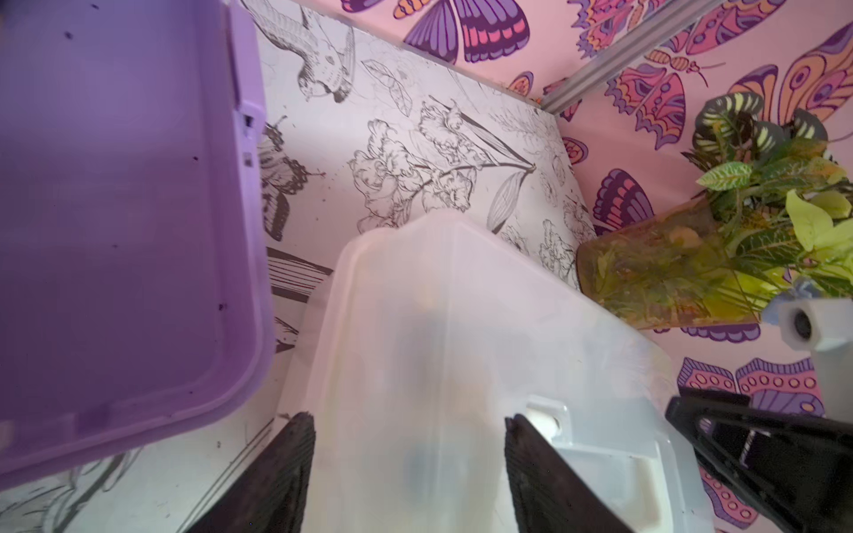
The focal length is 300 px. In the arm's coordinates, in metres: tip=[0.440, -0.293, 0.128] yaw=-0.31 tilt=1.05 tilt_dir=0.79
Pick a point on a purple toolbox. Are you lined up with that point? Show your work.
Purple toolbox: at (115, 208)
Spot straight below the gripper: (296, 417)
Gap right in the image ≈ -0.107 m
Gap up in the image ≈ 0.094 m
Image right, in the arm's axes = (cos(yaw), sin(yaw)) = (cos(-0.31), sin(-0.31)) = (0.952, -0.305)
Image up, in the arm's axes = (-sin(yaw), cos(yaw)) = (0.305, 0.952)
Move = gap right · image right + gap up · image up = -0.107 · (0.952, -0.305) + 0.094 · (0.305, 0.952) = (-0.073, 0.122) m
New position = tip + move = (0.440, -0.293) + (-0.073, 0.122) = (0.367, -0.171) m
Length of the move = √((-0.073)² + 0.122²) = 0.142 m
Lined up (within 0.02 m)? 0.142 ≥ 0.02, so no
